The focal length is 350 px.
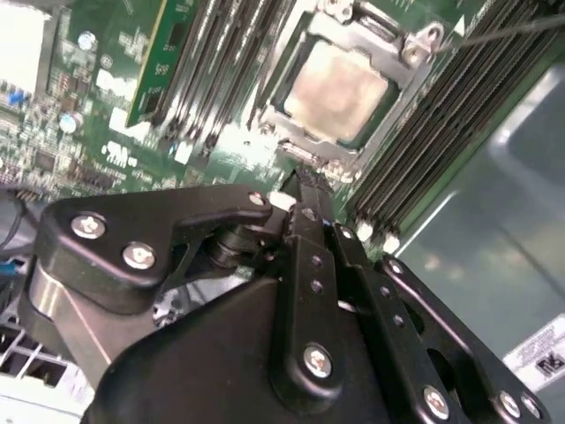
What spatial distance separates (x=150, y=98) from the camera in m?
0.166

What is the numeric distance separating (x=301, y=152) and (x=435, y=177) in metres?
0.083

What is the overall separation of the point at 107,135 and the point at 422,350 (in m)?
0.191

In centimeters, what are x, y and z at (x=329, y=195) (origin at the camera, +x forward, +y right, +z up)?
(15.3, 2.1, 0.6)

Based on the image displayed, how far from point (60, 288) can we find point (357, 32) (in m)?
0.159

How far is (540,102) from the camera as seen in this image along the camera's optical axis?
180mm

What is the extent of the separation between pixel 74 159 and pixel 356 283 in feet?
0.605

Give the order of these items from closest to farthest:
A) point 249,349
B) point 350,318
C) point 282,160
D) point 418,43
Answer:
point 249,349 < point 350,318 < point 418,43 < point 282,160

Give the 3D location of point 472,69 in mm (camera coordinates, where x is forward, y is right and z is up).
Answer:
(176, 98, 72)

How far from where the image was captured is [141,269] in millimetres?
67

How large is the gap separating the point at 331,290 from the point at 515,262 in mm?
115

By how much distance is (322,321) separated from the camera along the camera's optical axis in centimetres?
7.2

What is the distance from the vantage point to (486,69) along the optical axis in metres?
0.176

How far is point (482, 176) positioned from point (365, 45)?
0.097m

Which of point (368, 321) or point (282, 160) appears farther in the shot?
point (282, 160)

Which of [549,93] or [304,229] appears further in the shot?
[549,93]

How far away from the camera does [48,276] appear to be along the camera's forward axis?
6.7cm

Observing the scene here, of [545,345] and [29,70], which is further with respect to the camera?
[29,70]

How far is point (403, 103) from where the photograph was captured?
18.5 cm

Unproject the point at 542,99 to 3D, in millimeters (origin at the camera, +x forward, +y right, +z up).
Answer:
(180, 136, 58)

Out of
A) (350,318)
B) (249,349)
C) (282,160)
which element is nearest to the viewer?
(249,349)

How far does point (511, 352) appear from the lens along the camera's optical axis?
0.456 ft

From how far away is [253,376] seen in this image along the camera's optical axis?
61 millimetres
